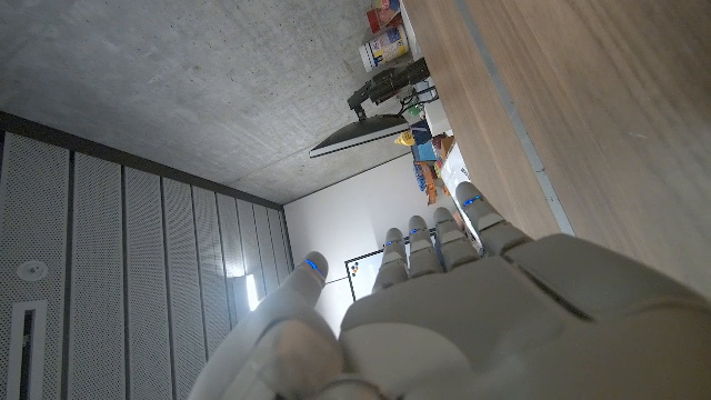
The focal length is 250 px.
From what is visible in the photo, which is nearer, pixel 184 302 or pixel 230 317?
pixel 184 302

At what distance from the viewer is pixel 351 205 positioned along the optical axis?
8.158 feet

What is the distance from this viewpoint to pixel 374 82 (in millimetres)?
833

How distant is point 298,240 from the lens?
8.443 ft

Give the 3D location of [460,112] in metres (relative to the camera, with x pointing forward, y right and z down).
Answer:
(0.398, 0.168, -0.148)

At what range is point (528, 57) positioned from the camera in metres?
0.182

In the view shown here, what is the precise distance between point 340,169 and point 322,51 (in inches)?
48.58

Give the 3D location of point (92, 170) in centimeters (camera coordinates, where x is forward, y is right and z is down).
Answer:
(120.6, -129.3, -18.8)

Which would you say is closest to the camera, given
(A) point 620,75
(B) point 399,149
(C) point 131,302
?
(A) point 620,75

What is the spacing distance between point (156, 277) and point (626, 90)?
1.744 m

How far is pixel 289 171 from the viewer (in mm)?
2084

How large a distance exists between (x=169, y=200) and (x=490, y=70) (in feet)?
5.974

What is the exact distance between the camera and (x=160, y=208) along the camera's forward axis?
57.35 inches

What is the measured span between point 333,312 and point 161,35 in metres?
2.066

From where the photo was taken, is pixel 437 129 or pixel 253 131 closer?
pixel 437 129

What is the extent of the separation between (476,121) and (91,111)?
1.556 m

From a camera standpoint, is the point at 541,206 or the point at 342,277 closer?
the point at 541,206

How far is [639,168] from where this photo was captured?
0.402ft

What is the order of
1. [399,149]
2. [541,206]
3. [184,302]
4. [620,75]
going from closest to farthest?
[620,75], [541,206], [184,302], [399,149]

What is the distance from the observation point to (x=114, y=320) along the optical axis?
3.639 ft

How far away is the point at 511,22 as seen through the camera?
189 millimetres

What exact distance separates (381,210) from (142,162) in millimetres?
1790

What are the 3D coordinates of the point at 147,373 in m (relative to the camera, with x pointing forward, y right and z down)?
(1.159, -0.986, 0.699)
